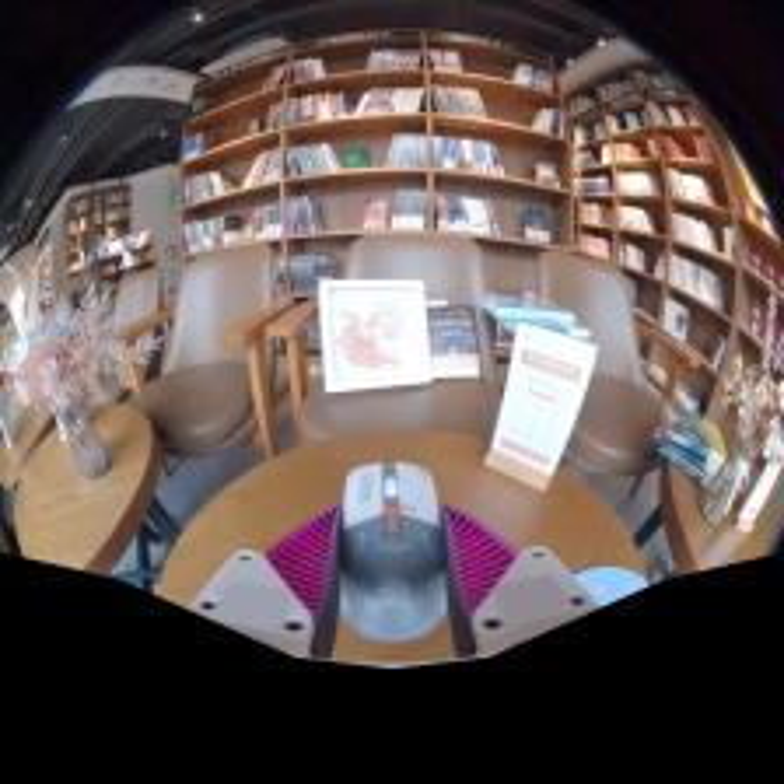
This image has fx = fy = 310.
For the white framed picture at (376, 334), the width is 28.2 centimetres.
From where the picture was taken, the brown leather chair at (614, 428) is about 64.4 centimetres away.
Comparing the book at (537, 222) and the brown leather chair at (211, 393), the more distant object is the book.
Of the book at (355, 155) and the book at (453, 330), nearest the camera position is the book at (453, 330).
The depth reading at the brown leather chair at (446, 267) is 89.3 centimetres.
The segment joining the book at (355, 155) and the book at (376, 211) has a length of 42.5 centimetres.
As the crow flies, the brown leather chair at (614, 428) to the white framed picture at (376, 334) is 69.1 centimetres.
